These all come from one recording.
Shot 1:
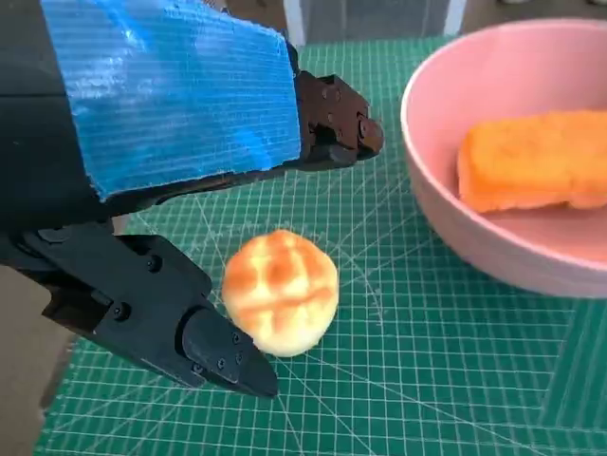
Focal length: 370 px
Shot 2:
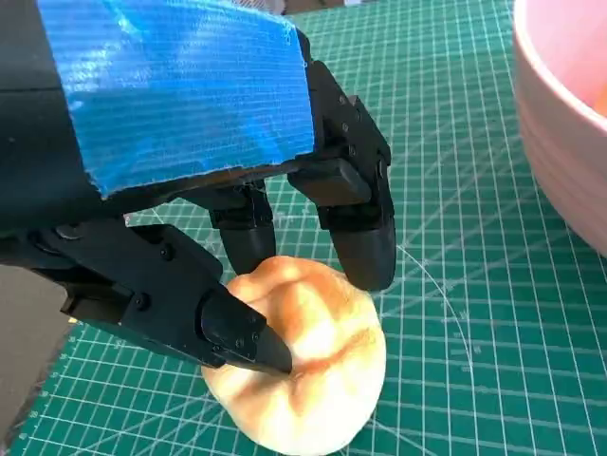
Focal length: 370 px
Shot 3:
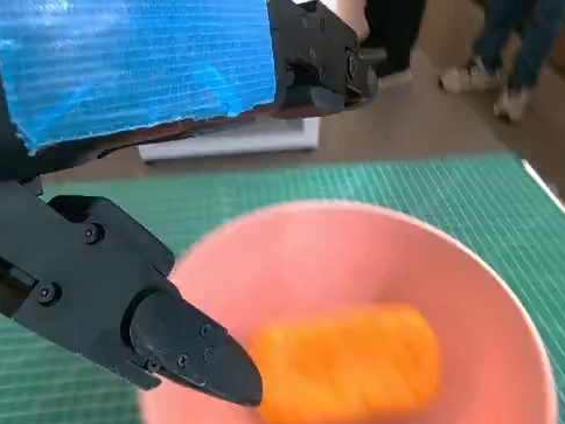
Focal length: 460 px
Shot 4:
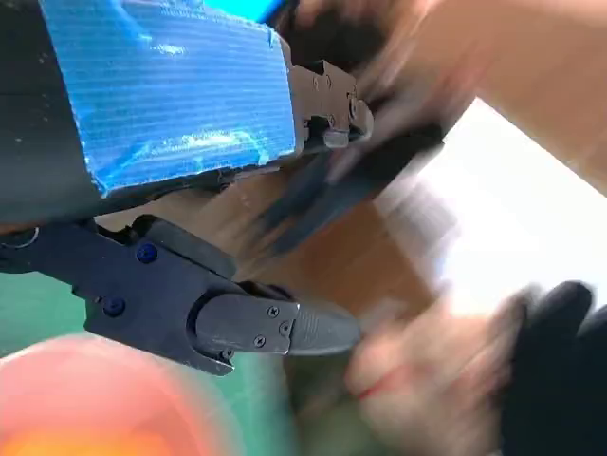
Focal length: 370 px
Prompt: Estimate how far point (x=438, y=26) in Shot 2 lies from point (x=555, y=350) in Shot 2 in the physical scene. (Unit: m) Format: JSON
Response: {"value_m": 0.269}

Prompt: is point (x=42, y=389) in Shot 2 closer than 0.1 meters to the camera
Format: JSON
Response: {"value": false}

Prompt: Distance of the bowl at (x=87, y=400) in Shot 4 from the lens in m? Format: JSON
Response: {"value_m": 0.275}

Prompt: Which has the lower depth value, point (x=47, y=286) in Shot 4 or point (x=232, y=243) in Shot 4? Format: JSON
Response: {"value": "point (x=47, y=286) in Shot 4"}

